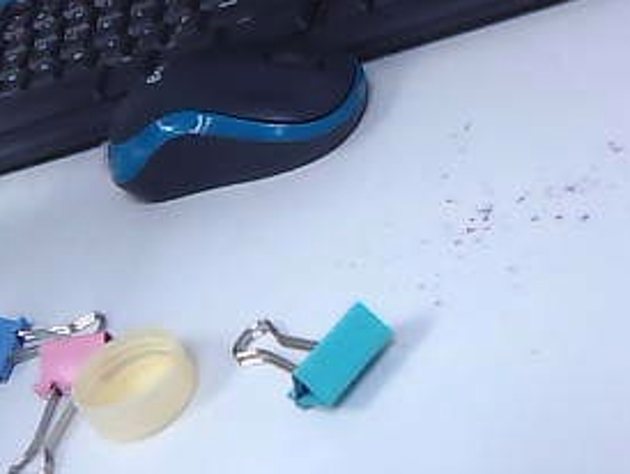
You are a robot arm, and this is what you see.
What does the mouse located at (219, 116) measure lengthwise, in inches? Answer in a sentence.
A ruler laid along the mouse located at (219, 116) would read about 3.6 inches.

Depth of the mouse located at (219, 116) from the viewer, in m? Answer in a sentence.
The distance between the lens and the mouse located at (219, 116) is 0.346 metres.

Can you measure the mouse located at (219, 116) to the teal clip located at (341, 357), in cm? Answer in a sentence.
Taking depth into account, the mouse located at (219, 116) and the teal clip located at (341, 357) are 12.4 centimetres apart.

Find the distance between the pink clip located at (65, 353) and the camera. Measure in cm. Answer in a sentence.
From where the picture was taken, the pink clip located at (65, 353) is about 30.9 centimetres away.

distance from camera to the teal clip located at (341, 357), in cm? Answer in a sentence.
The camera sees the teal clip located at (341, 357) at a depth of 24.9 centimetres.

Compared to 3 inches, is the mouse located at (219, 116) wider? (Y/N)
N

